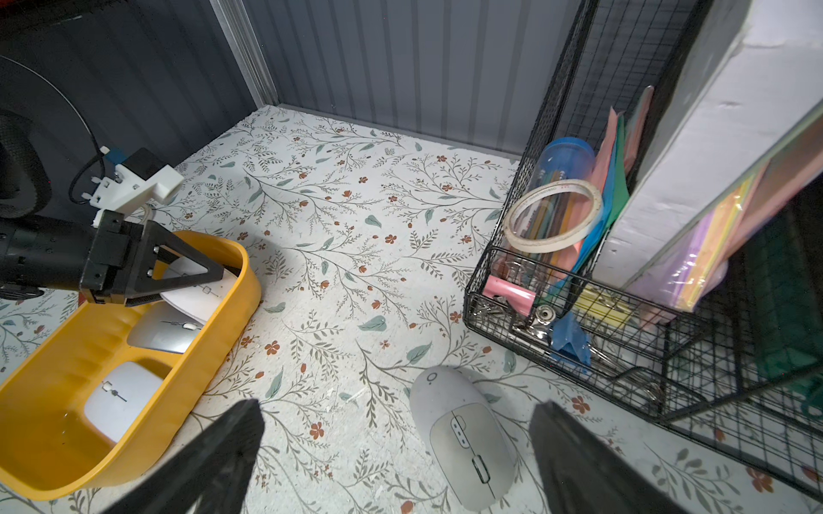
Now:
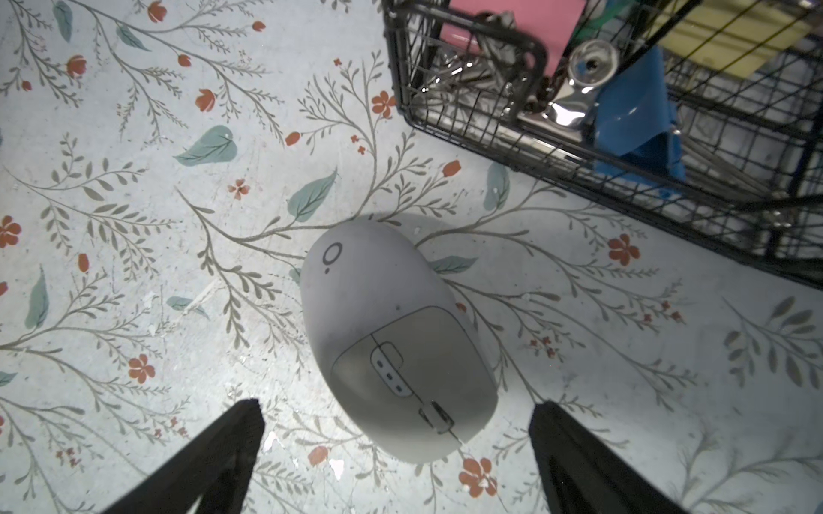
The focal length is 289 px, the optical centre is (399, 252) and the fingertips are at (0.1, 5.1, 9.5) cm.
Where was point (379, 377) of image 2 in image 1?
[454, 433]
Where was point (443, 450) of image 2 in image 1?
[485, 500]
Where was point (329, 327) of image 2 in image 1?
[430, 408]
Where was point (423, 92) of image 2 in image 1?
[474, 315]
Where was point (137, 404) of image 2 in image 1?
[309, 452]
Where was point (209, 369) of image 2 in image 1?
[353, 437]
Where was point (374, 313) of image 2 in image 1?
[453, 402]
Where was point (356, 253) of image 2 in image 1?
[444, 377]
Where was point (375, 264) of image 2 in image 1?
[453, 382]
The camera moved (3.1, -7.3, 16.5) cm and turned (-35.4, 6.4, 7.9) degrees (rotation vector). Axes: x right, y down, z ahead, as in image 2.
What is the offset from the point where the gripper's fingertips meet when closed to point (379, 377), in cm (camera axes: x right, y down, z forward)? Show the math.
In image 1: (454, 433)
Lens distortion: small, but non-square pixels can throw off triangulation
Depth ~ 10.9 cm
Right of the camera ~ -0.7 cm
Down from the camera ~ 4.4 cm
Offset = (right, down, depth) - fingertips = (-0.7, 4.4, 10.9) - (0.1, 5.1, 9.5) = (-0.8, -0.7, 1.4) cm
Between the fingers? no
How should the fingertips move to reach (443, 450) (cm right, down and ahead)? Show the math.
In image 1: (485, 500)
Lens distortion: small
Without the rotation = (485, 500) rotated by (35.4, -6.4, -7.9) degrees = (449, 268)
Disparity in y = 268 - 450 = -182 px
Pixels from centre = 268 - 252 = 16 px
Depth = (focal length * move down - pixels from centre * move ahead) / disparity = (289 * (-7.3) - 16 * 16.5) / (-182) = (-2109.7 - 264) / (-182) = -2373.7 / (-182) = 13.0 cm
Right of the camera ~ 2.0 cm
Down from the camera ~ 8.4 cm
Offset = (right, down, depth) - fingertips = (2.0, 8.4, 13.0) - (0.1, 5.1, 9.5) = (1.9, 3.3, 3.5) cm
Between the fingers? no
